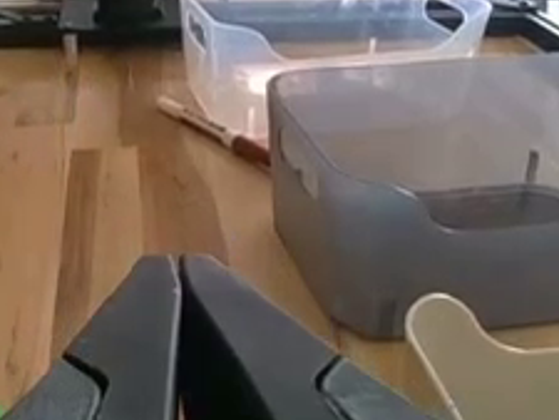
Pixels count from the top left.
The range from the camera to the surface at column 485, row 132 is 49.6 centimeters.
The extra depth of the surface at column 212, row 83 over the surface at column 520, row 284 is 17.8 centimeters.
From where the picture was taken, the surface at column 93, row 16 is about 72.7 centimeters away.
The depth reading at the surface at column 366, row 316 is 37.4 centimeters.
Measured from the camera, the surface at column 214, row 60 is 54.0 centimeters away.
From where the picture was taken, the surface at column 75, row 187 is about 48.5 centimeters away.
